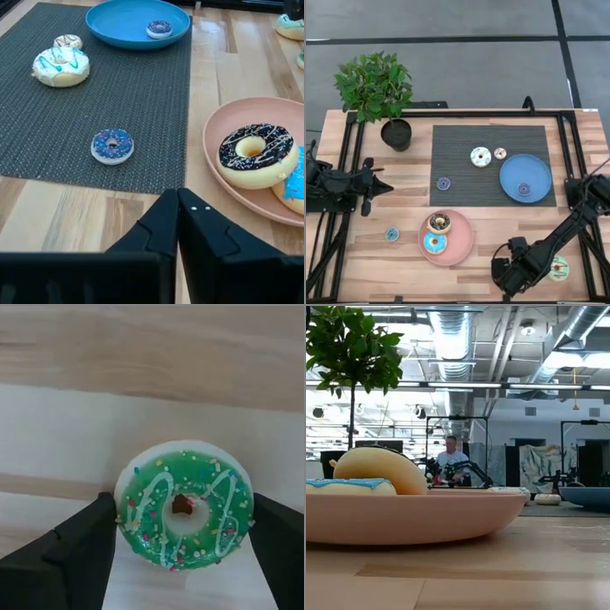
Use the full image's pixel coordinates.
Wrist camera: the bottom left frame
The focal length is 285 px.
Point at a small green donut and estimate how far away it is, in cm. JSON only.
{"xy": [185, 531], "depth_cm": 9.1}
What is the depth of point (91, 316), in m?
0.09
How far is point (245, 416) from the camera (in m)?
0.10
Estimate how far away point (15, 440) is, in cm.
10.3
